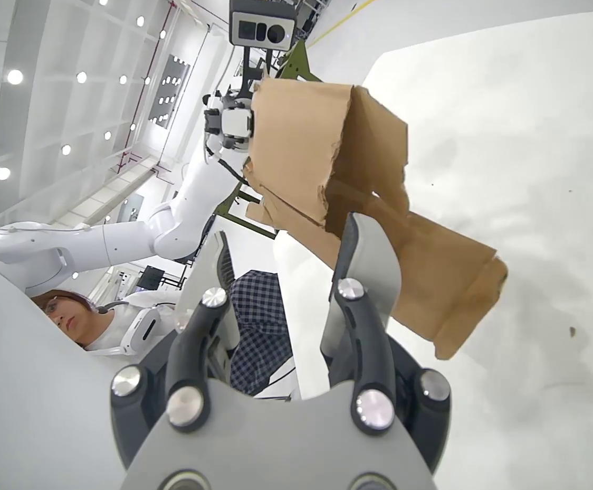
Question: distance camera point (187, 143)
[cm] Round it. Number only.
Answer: 579

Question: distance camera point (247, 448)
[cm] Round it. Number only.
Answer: 5

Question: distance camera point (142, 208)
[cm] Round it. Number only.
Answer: 543

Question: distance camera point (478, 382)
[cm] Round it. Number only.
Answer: 21

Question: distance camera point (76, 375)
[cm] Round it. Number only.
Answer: 34

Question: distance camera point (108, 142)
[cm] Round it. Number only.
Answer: 518

